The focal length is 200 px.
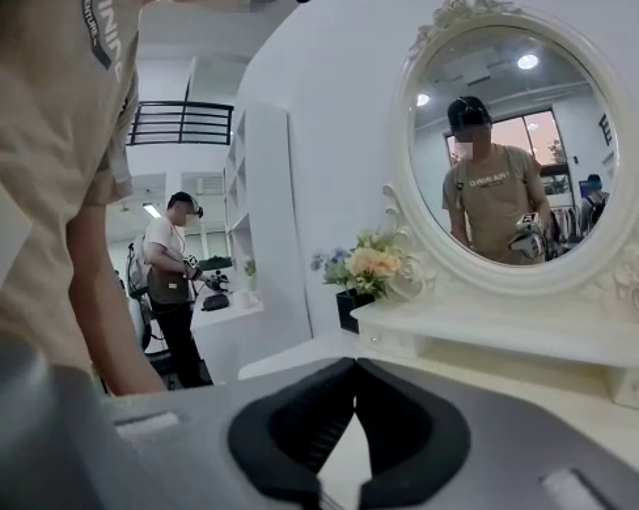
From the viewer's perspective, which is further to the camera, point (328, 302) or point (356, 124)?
point (328, 302)

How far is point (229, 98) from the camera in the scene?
3.128m

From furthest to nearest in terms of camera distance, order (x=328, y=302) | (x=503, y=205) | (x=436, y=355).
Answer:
(x=328, y=302), (x=436, y=355), (x=503, y=205)

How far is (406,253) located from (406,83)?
0.454 m

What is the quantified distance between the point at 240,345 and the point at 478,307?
1.037 meters

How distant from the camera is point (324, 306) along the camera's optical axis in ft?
3.252

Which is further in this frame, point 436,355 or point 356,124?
point 356,124

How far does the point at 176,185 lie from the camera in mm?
2692

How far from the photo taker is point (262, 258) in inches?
40.58

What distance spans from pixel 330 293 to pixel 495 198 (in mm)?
752

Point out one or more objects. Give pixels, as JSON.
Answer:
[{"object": "oval white-framed mirror", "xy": [512, 149]}]

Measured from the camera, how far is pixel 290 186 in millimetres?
1110

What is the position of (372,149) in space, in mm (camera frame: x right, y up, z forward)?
(160, 340, 574)

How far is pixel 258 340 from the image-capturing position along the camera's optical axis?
100.1cm

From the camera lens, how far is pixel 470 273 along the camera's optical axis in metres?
0.335

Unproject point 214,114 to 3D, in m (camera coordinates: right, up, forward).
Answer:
(-1.941, 2.454, 2.969)

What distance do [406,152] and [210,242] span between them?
368.0cm

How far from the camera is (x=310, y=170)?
3.027 ft
